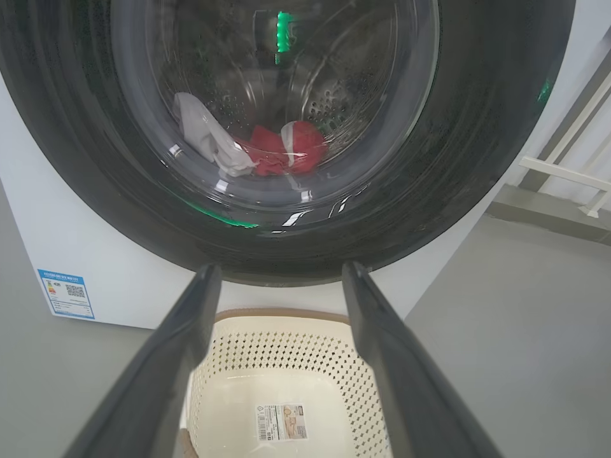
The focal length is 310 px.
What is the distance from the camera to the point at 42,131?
0.27m

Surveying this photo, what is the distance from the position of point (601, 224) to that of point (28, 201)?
5.791 feet

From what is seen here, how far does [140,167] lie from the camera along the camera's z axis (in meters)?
0.32

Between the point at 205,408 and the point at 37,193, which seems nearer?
the point at 37,193

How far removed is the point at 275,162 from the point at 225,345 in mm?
296

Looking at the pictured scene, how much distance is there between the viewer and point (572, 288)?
40.31 inches

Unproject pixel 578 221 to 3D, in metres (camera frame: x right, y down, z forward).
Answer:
(1.087, -0.029, 1.277)

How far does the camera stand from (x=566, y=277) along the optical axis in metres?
1.06

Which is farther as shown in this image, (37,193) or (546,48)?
(37,193)

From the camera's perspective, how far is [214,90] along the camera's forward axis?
383 mm

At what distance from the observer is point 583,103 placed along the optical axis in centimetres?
114.0

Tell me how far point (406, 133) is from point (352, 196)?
0.09 meters

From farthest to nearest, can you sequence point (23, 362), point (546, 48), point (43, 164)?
1. point (23, 362)
2. point (43, 164)
3. point (546, 48)

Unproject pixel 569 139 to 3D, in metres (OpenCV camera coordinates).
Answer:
(1.012, -0.343, 1.217)

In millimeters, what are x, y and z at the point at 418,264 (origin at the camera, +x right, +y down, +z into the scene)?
(159, 51, 453)

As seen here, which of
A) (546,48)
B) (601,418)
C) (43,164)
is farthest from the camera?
(601,418)

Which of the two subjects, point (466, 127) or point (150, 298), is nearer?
point (466, 127)

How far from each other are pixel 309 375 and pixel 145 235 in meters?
0.38

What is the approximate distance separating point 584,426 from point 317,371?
0.56 metres

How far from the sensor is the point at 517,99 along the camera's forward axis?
0.27 m

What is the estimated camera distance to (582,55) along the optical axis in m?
0.29

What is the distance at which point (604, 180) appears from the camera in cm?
125.2

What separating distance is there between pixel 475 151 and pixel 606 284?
120.3 cm
